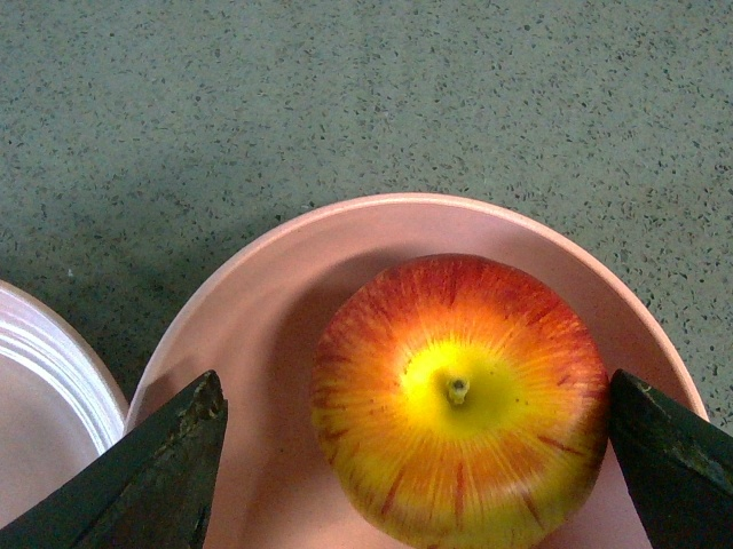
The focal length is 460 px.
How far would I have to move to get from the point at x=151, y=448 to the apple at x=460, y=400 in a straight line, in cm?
The distance from the point at x=151, y=448 to the apple at x=460, y=400 is 5.6 centimeters.
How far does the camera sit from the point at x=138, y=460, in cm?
The camera sees the point at x=138, y=460 at a depth of 7.0 centimeters.
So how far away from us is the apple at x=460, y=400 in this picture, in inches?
In this image, the depth of the apple at x=460, y=400 is roughly 3.5 inches.
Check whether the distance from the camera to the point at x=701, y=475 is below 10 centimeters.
yes
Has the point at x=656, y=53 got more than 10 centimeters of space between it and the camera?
yes
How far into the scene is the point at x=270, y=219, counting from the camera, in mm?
The point at x=270, y=219 appears at a camera distance of 179 millimeters.
